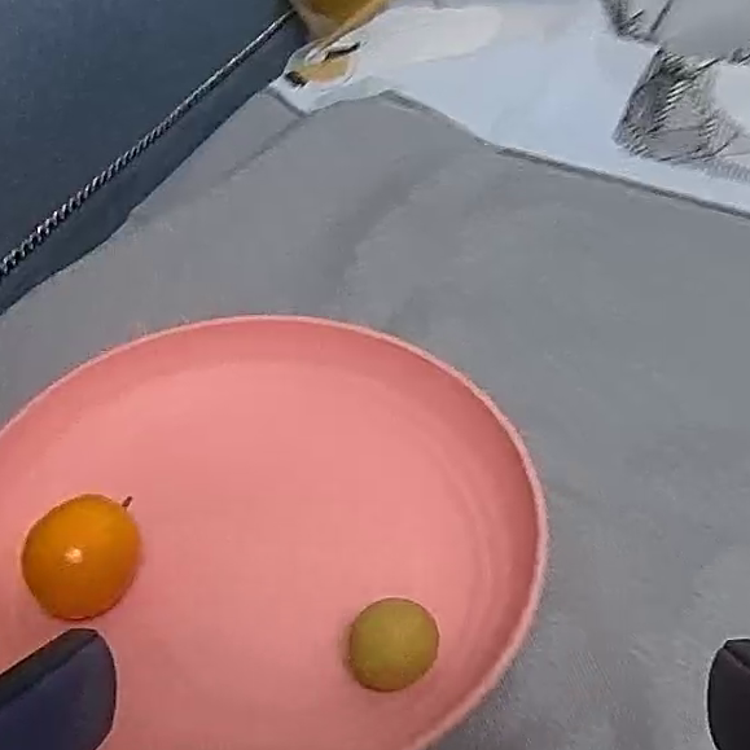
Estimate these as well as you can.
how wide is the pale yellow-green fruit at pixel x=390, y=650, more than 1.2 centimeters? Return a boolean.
True
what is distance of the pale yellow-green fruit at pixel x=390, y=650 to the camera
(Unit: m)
Looks like 0.274 meters.
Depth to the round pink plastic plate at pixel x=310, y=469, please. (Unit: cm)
Estimated at 33.6 centimeters.
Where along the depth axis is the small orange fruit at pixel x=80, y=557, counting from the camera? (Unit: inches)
The depth is 11.2 inches.
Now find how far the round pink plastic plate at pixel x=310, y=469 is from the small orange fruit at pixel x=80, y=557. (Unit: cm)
The distance is about 8.8 centimeters.
